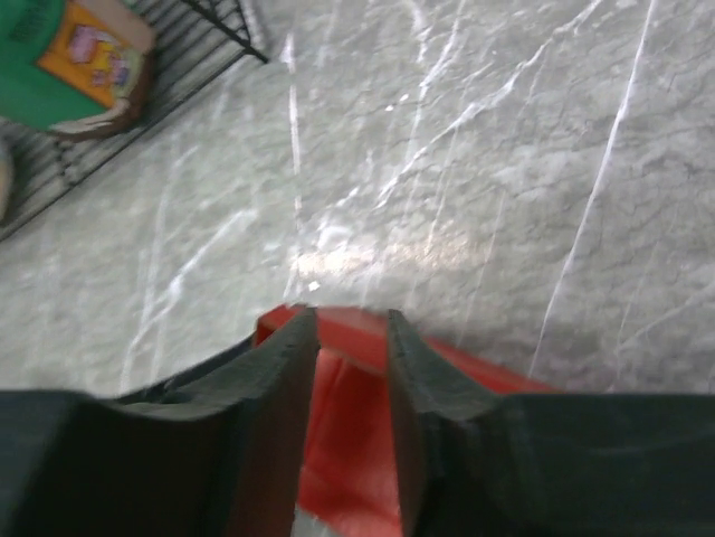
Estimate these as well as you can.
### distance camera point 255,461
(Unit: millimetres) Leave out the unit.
73

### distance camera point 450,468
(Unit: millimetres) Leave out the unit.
51

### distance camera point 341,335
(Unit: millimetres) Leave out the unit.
184

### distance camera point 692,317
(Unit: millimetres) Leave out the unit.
204

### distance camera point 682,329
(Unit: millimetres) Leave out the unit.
205

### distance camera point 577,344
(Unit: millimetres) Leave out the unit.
223

